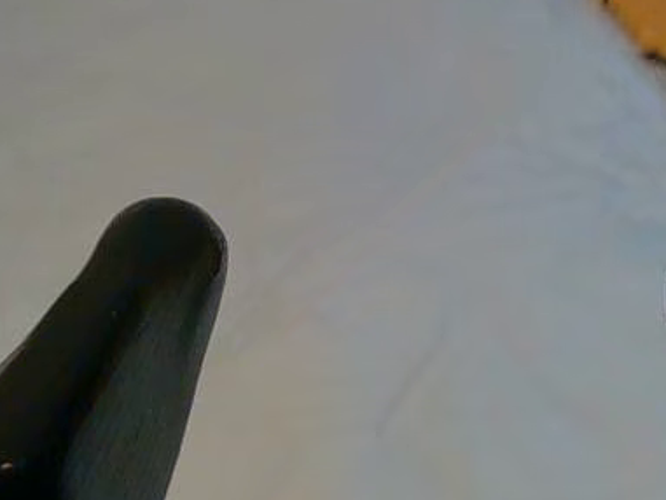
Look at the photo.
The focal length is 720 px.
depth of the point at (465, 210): 39.3 cm.
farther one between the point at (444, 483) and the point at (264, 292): The point at (264, 292).
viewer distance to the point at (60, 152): 56.5 cm.
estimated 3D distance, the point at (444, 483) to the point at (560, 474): 4.6 cm.
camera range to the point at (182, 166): 50.5 cm.
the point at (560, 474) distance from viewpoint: 27.7 cm.
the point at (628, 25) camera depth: 45.9 cm.
